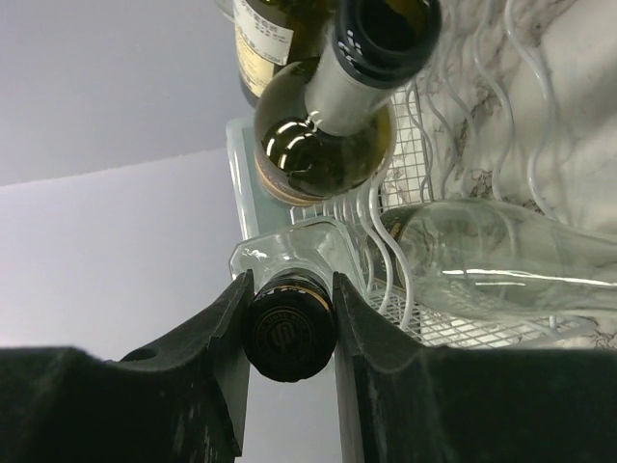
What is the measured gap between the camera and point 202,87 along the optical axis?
0.629 meters

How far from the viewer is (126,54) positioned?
0.523 m

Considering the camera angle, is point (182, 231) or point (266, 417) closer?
point (266, 417)

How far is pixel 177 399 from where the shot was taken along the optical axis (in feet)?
0.195

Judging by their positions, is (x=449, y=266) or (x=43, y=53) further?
(x=43, y=53)

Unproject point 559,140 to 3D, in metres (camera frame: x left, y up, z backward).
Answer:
(-0.148, 0.056, -0.222)

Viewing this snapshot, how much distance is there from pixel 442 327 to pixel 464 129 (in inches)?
9.11

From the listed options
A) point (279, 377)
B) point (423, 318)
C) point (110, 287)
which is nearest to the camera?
point (279, 377)

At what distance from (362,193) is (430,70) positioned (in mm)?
207

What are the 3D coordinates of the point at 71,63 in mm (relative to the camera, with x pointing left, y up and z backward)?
(332, 237, -517)

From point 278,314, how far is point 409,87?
0.373m

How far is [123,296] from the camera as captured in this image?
788 mm

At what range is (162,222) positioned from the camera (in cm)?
81.9

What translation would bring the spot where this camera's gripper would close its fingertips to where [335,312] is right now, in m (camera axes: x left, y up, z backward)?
(-0.014, -0.006, 0.025)

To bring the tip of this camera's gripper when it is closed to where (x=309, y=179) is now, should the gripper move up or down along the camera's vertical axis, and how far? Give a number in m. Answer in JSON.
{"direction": "up", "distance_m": 0.047}

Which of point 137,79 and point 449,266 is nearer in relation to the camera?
point 449,266

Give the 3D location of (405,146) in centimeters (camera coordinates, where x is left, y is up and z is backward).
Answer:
(-11.2, 10.5, -45.2)

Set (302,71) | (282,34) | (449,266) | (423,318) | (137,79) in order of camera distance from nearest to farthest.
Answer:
1. (302,71)
2. (282,34)
3. (449,266)
4. (423,318)
5. (137,79)

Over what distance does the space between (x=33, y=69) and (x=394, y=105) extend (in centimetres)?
49.3

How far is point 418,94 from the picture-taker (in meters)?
0.391

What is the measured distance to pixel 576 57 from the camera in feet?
0.662

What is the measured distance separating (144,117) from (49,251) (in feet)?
1.225

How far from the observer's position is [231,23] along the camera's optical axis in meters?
0.507

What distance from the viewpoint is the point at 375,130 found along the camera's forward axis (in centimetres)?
18.5

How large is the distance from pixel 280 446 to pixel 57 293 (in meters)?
0.557

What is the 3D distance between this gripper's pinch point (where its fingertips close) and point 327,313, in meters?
0.038

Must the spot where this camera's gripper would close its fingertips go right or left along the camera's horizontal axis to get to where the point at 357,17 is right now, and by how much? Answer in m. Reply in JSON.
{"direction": "right", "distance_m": 0.017}
